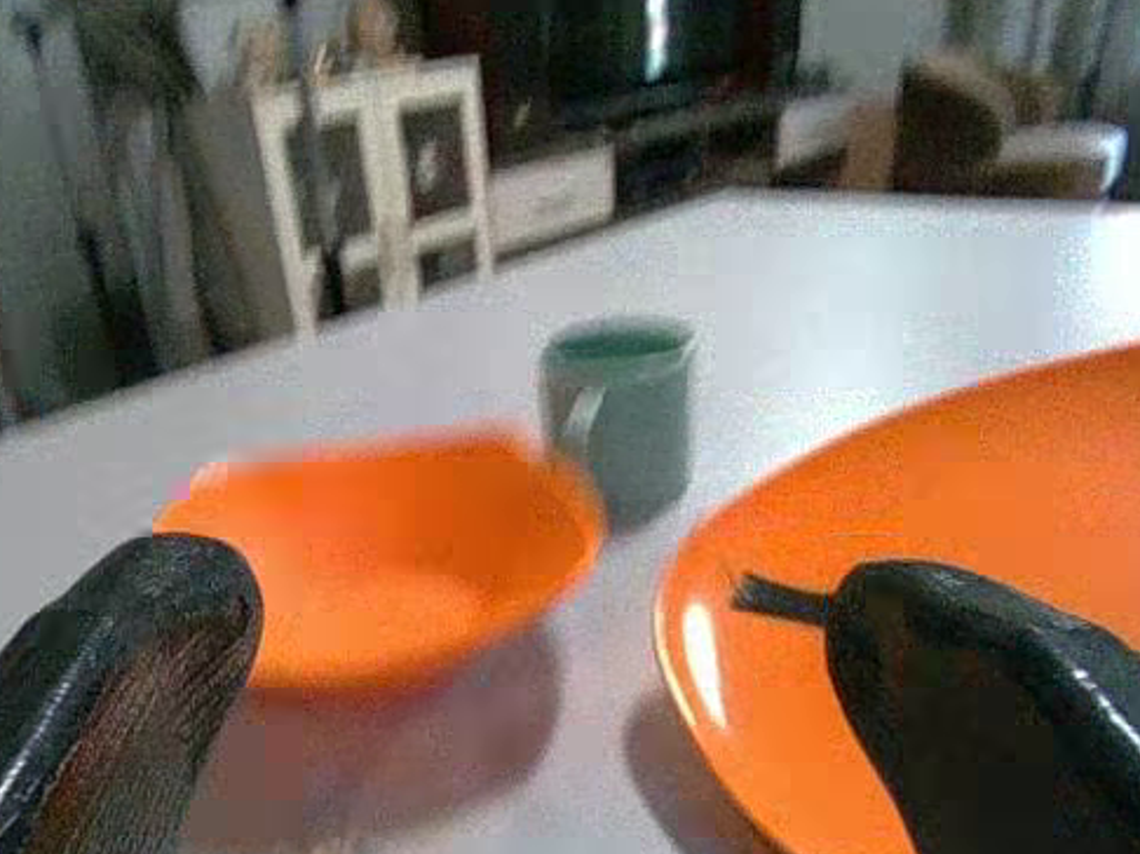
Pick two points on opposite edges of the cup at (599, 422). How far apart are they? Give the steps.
Real size ≈ 7.2 cm
Endpoints: (545, 422), (688, 422)
Size in pixels = 688 − 545 = 143 px
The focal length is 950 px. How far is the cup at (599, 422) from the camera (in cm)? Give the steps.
Depth = focal length × real size / size in pixels = 950 × 7.2 / 143 = 47.8 cm
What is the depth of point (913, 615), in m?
0.086
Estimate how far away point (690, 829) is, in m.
0.287
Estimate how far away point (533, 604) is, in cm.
33.2
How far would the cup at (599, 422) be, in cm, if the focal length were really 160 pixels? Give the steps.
Depth = focal length × real size / size in pixels = 160 × 7.2 / 143 = 8.1 cm
